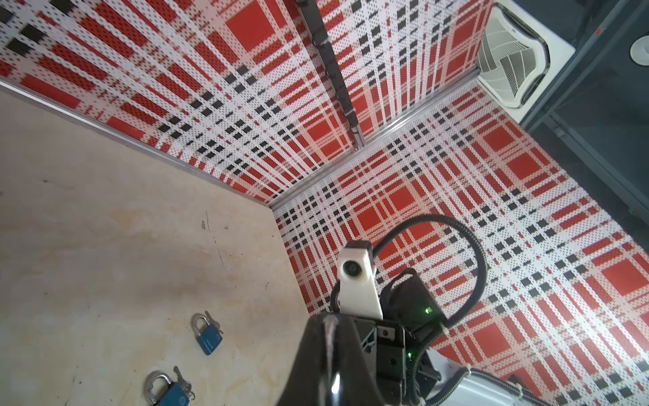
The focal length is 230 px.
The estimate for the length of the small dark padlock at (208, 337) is 6.6 cm.
